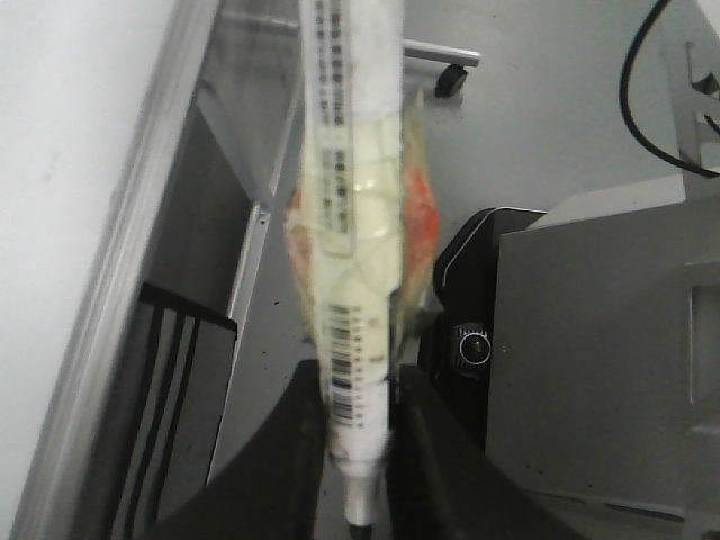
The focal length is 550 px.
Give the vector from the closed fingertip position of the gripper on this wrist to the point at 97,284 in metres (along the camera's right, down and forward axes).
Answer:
(-0.101, -0.019, 0.098)

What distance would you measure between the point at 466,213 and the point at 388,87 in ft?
3.437

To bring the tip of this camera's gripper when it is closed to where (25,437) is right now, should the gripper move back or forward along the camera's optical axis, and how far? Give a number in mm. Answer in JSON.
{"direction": "forward", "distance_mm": 79}

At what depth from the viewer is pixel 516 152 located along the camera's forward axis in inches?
44.89

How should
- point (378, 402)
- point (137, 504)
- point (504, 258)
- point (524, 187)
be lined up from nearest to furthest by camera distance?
point (378, 402) → point (137, 504) → point (504, 258) → point (524, 187)

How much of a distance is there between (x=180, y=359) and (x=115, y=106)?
0.235 m

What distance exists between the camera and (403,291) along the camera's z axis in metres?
0.104

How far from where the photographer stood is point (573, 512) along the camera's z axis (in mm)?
643

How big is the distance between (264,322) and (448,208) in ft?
1.387

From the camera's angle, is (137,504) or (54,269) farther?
(137,504)

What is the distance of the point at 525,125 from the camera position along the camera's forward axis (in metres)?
1.153

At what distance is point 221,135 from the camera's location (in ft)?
1.515

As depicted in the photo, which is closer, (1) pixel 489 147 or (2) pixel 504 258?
(2) pixel 504 258

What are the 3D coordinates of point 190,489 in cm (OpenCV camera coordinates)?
(-15.3, 21.8, 50.4)

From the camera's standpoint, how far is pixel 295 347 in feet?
3.363

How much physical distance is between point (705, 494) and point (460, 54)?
34.34 inches

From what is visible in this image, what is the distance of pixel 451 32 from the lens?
3.916 ft

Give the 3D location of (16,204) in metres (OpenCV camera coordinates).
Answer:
(-0.119, -0.015, 0.193)

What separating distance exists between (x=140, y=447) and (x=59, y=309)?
187 millimetres

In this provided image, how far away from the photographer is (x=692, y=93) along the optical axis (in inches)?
16.54

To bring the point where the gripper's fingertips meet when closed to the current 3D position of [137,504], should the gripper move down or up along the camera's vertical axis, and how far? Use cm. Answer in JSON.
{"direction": "down", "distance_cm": 13.6}

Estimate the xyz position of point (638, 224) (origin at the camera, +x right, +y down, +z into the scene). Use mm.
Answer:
(296, -25, 596)

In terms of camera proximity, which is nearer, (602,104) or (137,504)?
(137,504)

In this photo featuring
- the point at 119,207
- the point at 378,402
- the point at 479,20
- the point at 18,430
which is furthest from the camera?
the point at 479,20

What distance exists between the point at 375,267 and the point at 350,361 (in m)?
0.018

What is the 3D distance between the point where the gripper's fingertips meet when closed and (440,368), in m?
0.815

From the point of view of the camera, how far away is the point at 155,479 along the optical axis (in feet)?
1.301
